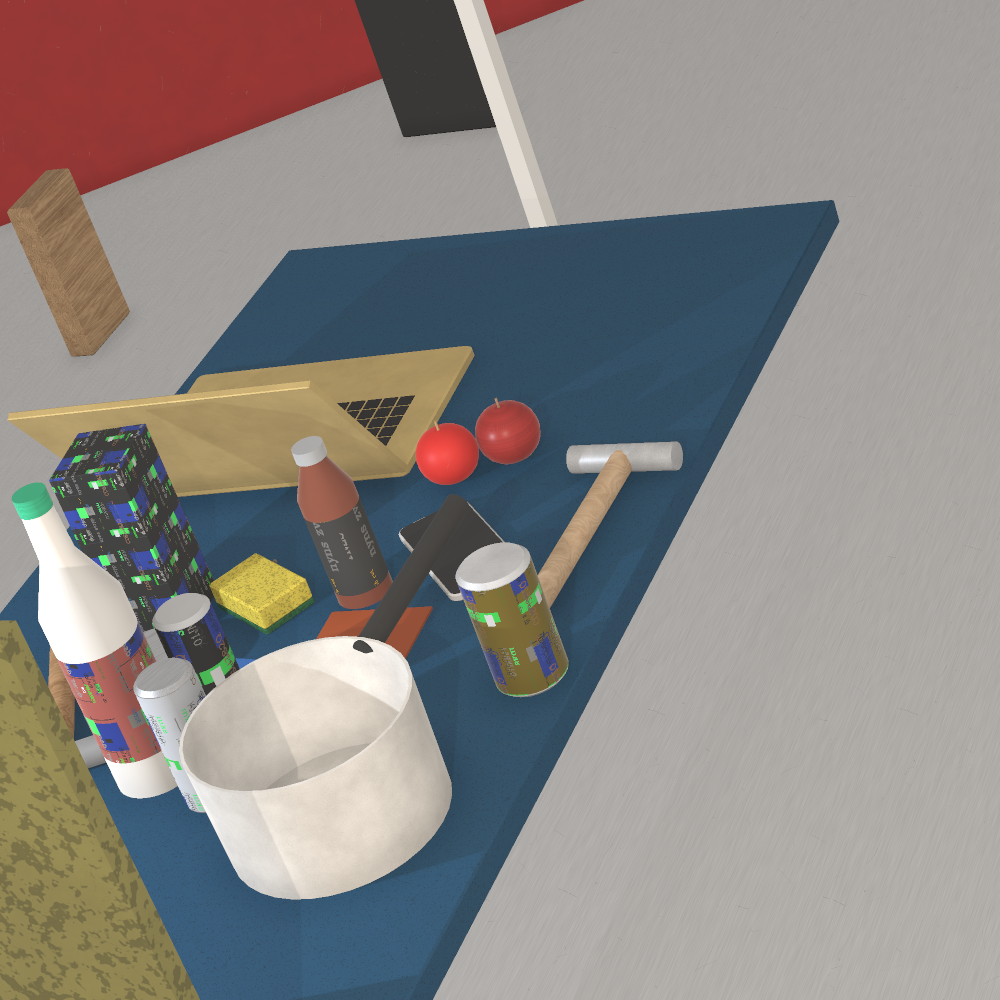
the can at (512, 619) z-depth (metres): 2.3
sensor-to-pixel (250, 379) distance (metres): 3.0
more remote of pixel (37, 209) and the bottle at (339, 527): pixel (37, 209)
the laptop at (275, 418) observed depth (metres): 2.6
pixel (85, 767) distance to camera (metres): 1.7
